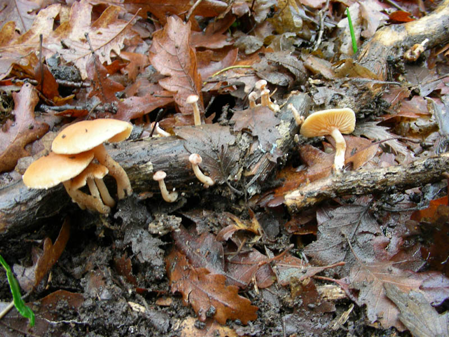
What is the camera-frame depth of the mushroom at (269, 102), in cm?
43.5
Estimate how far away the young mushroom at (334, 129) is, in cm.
38.5
